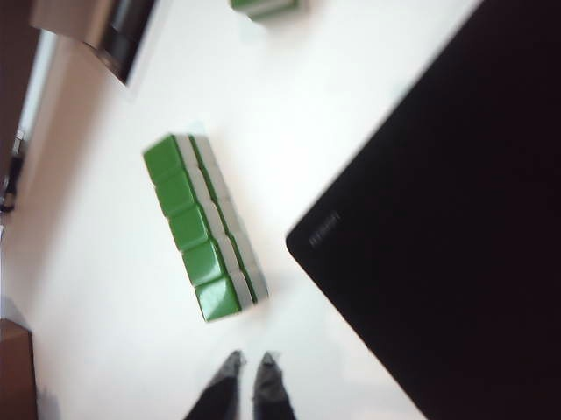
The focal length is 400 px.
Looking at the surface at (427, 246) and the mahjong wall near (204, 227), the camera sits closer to the surface at (427, 246).
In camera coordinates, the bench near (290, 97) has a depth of 33 cm.
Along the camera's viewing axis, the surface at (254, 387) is 39 cm out.
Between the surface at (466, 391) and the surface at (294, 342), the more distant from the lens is the surface at (294, 342).
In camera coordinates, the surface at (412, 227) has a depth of 29 cm.
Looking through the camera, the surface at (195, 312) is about 42 cm away.
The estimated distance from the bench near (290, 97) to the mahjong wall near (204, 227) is 13 cm.
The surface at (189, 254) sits 35 cm from the camera.
